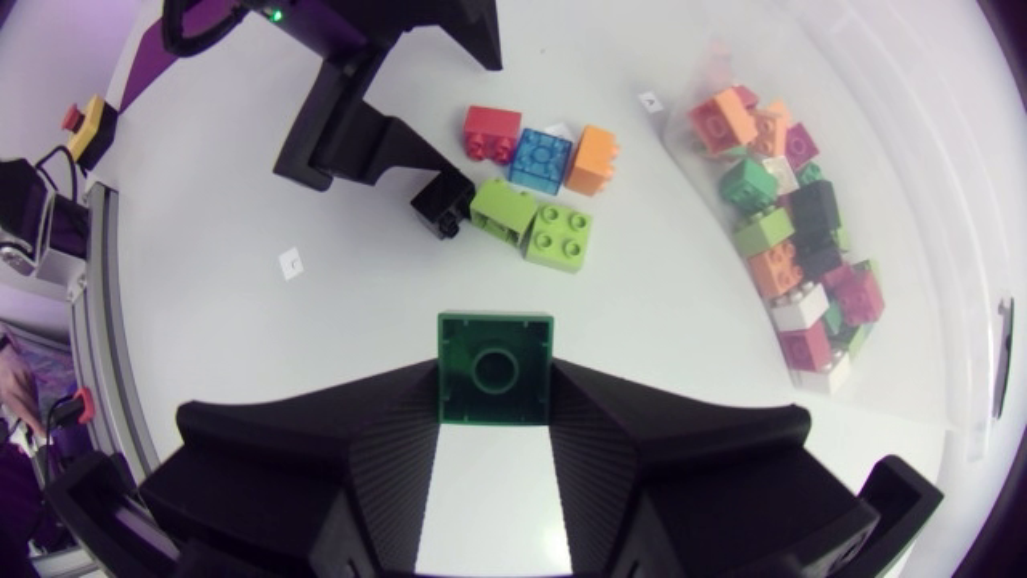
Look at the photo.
I'm about to grab the lime green brick @ <504, 207>. How wide is it?
Answer: 3.3 centimeters.
The orange brick @ <589, 174> and the blue brick @ <543, 150>: distance?
Answer: 3.3 centimeters.
